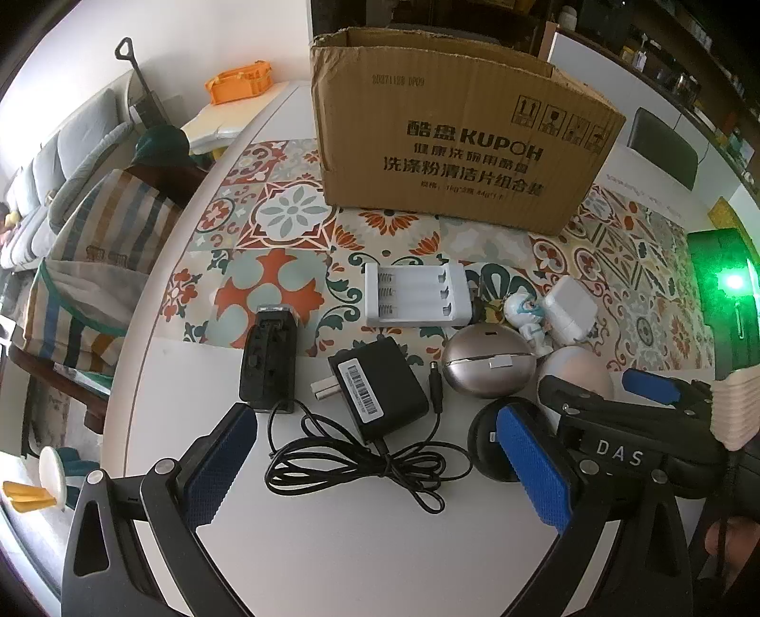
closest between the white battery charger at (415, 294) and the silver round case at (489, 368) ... silver round case
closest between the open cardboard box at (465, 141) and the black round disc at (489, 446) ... black round disc
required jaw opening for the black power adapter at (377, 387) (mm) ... 41
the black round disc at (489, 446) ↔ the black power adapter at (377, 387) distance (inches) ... 2.9
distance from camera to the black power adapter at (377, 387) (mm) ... 158
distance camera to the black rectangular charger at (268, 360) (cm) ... 15.7
